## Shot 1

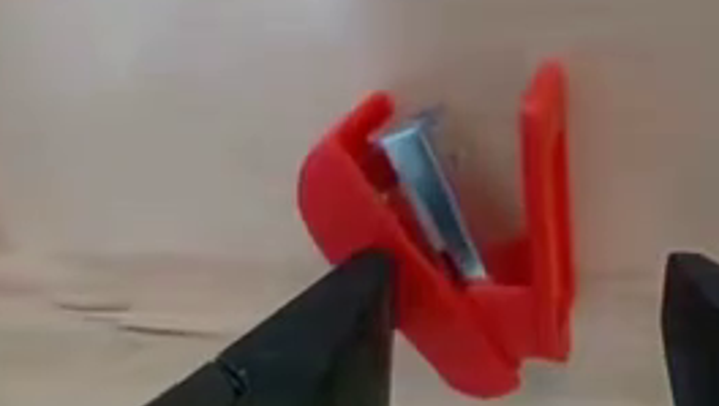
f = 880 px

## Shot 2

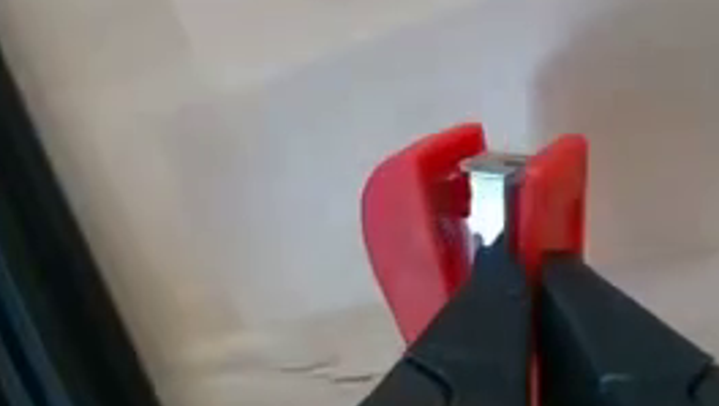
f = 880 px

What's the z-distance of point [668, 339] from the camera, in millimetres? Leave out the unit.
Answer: 78
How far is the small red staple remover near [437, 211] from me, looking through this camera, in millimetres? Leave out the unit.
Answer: 119
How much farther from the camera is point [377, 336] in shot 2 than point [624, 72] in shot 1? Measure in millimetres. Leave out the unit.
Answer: 68
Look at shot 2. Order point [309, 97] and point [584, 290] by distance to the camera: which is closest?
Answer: point [584, 290]
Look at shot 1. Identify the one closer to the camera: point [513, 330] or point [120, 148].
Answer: point [513, 330]
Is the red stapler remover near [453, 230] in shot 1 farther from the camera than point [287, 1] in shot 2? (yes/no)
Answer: No
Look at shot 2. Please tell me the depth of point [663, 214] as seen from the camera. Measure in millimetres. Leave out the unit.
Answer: 133
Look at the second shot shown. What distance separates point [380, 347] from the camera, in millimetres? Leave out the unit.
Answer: 174
